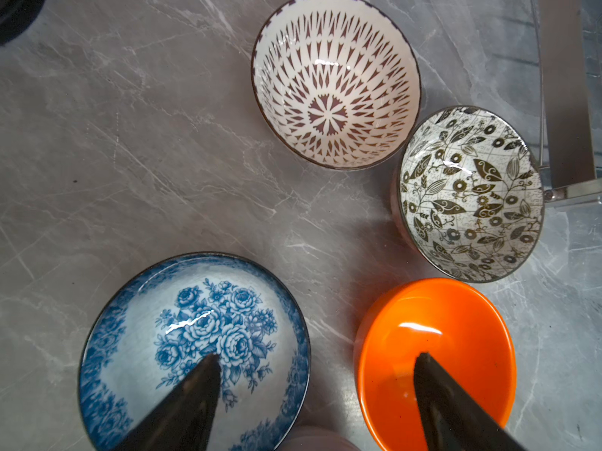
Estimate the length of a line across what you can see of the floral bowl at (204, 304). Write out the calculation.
Physical size ≈ 11.6 cm
Edge pixels: (83, 352), (309, 354)
Size in pixels = √((309 - 83)² + (354 - 352)²) = 226 px
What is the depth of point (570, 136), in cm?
19.7
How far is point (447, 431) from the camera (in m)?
0.077
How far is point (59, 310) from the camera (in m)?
0.175
